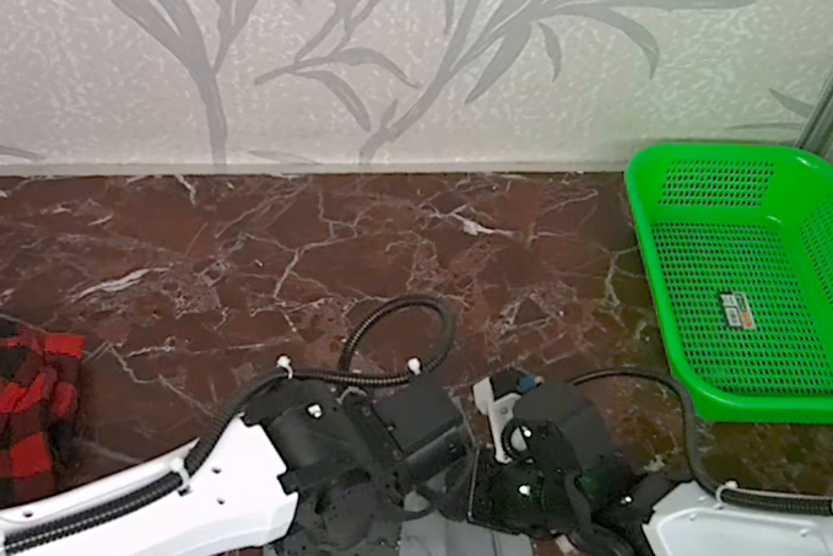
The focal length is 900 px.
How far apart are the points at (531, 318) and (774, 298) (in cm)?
30.4
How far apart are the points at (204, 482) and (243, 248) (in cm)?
68.4
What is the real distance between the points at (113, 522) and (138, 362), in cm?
60.8
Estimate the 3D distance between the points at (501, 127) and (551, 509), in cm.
62.3
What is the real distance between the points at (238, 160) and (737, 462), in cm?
74.0
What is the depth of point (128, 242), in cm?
117.1
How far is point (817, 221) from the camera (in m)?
1.130
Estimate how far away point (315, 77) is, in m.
1.182
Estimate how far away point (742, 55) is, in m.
1.161
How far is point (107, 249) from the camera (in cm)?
116.8
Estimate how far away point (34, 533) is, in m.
0.444
